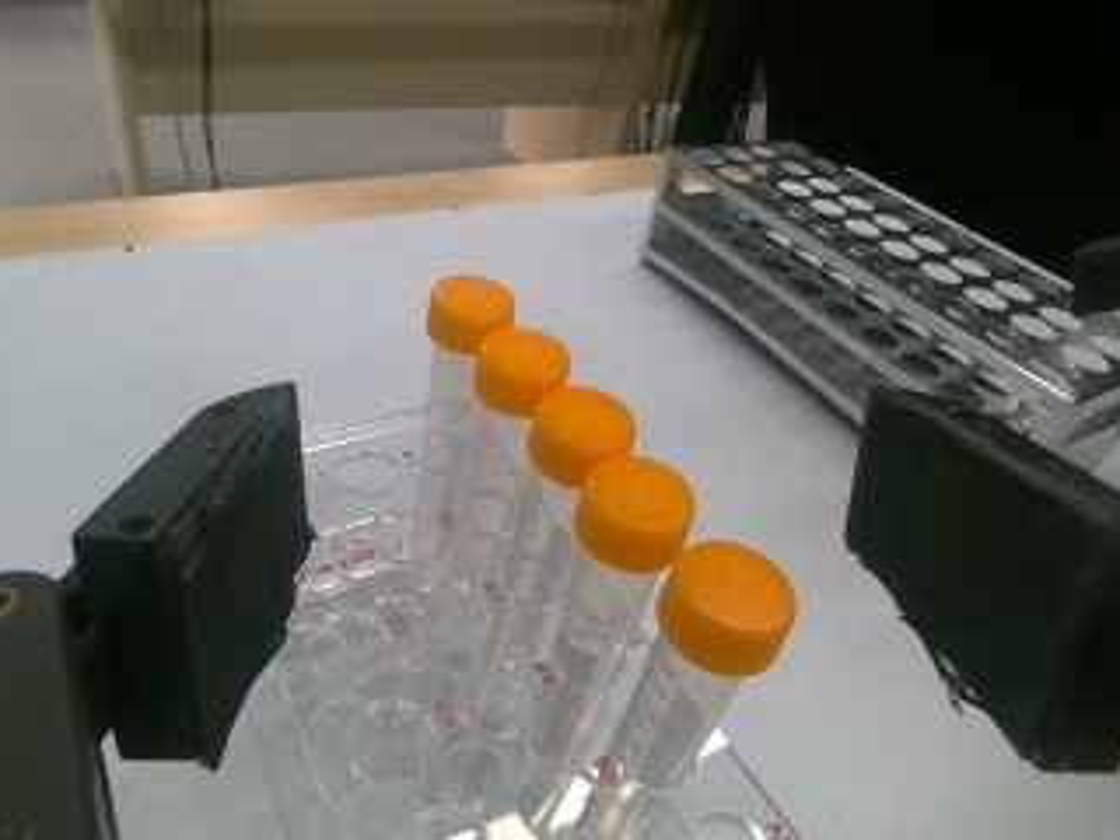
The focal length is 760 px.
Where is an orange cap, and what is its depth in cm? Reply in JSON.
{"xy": [726, 607], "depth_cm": 12.0}
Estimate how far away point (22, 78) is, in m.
2.458
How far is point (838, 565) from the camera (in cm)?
29.9
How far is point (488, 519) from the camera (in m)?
0.191
